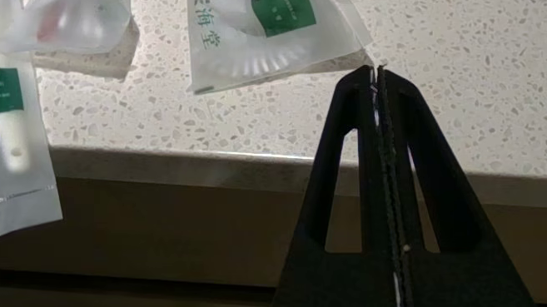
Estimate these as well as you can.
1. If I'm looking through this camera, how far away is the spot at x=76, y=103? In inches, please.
11.2 in.
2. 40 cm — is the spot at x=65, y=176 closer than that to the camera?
Yes.
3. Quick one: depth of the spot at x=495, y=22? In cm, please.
29.4 cm.
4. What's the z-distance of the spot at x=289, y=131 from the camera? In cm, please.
26.9 cm.
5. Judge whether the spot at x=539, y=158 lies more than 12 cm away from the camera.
Yes.
